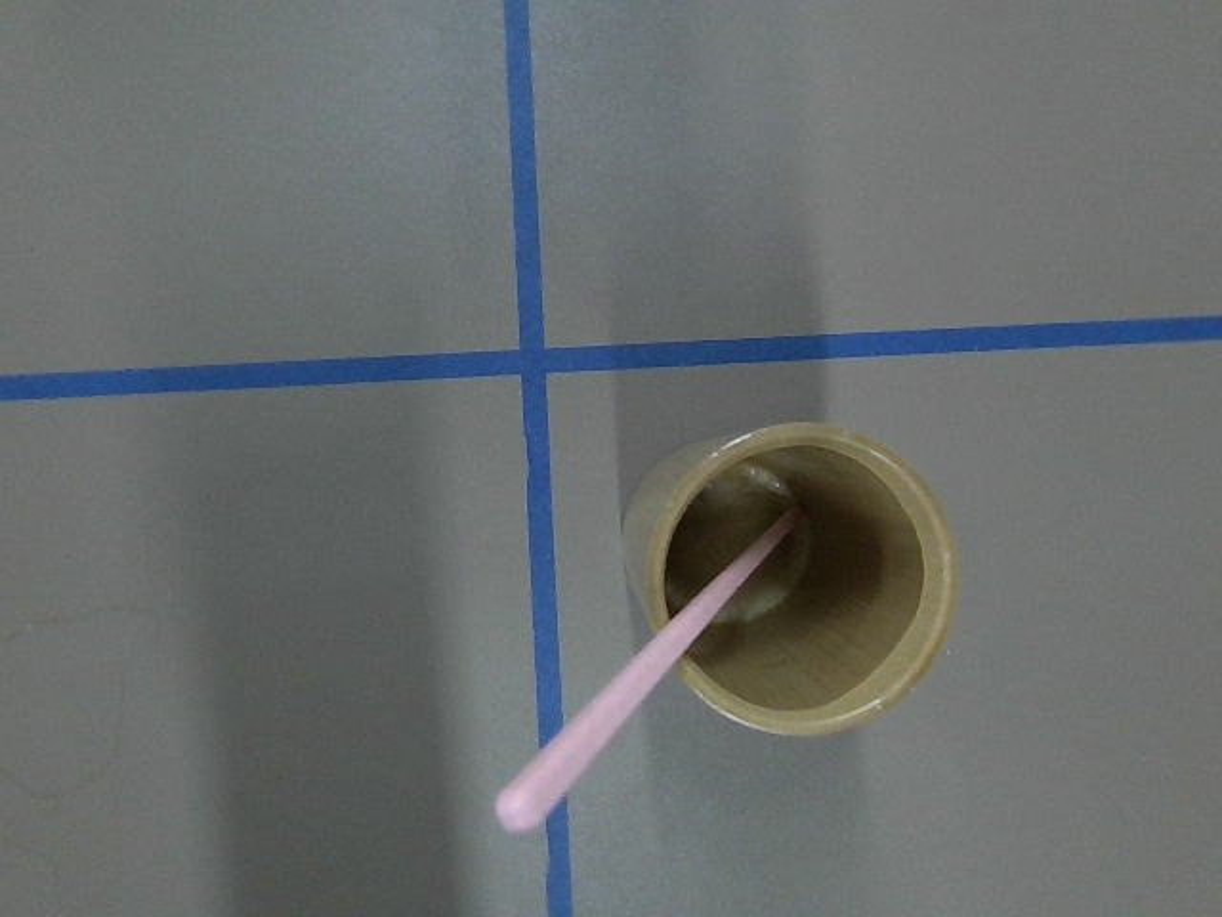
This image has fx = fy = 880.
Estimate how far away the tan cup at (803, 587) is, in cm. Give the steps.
Real size ≈ 7.9 cm
Opposite edges: (736, 437), (863, 720)
Size in the image = √((863 - 736)² + (720 - 437)²) = 310 px
Depth = focal length · real size / size in the image = 880 · 7.9 / 310 = 22.4 cm
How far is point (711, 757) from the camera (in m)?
0.35
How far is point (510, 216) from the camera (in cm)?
35.1
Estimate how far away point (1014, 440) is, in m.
0.36
